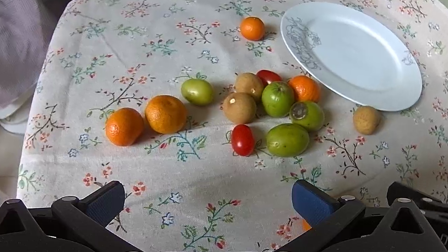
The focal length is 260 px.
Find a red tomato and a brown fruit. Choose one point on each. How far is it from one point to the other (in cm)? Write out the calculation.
Red tomato: at (241, 135), depth ≈ 20.4 cm
Brown fruit: at (239, 107), depth ≈ 21.2 cm
Gap in the image plane ≈ 2.3 cm
Depth gap = 21.2 - 20.4 = 0.8 cm
Distance = √(gap in the image plane² + depth gap²) = √(2.3² + 0.8²) = 2.4 cm
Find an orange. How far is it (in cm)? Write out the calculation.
Location: (165, 111)
Opposite edges: (144, 114), (187, 114)
Size in the image = 187 - 144 = 43 px
True size ≈ 3.5 cm
Distance from the camera = focal length · true size / size in the image = 260 · 3.5 / 43 = 21.2 cm
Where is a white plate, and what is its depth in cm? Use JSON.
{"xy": [345, 49], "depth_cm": 28.8}
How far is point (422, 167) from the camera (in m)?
0.196
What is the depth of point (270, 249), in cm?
16.5
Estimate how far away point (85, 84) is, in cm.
25.5
